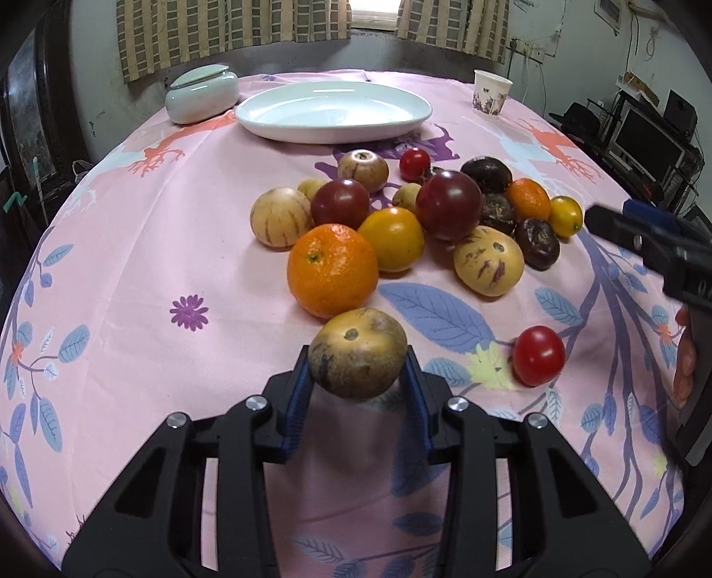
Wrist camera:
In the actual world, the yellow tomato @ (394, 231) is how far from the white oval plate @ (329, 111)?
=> 29.0 centimetres.
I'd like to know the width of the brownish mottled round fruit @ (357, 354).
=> 3.6 centimetres.
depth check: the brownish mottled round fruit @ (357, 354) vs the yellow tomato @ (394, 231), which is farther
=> The yellow tomato.
